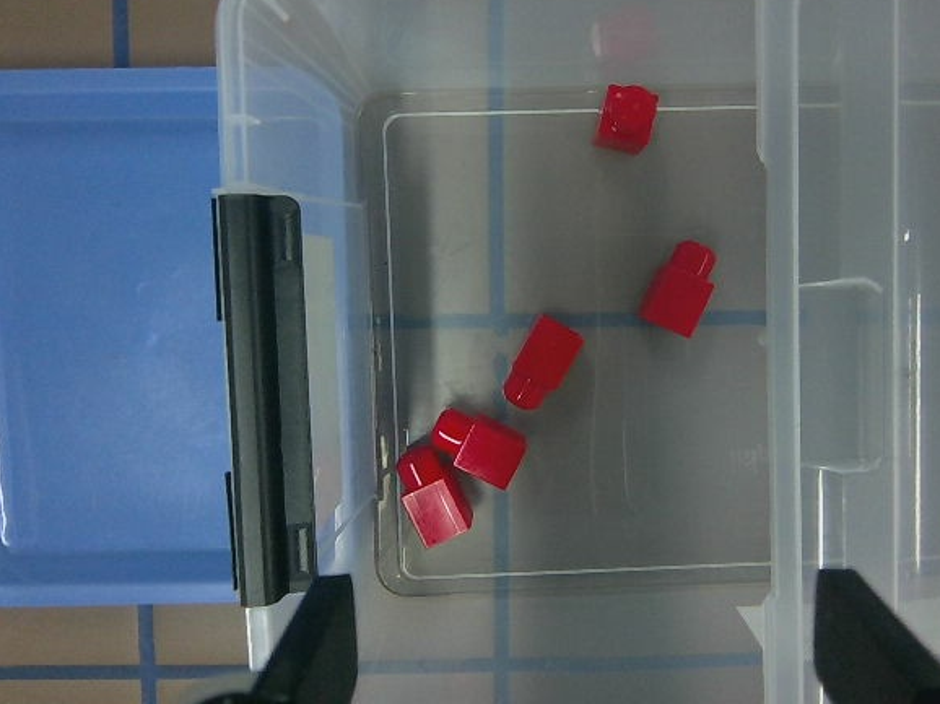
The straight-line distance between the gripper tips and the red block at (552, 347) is 30.3 centimetres.
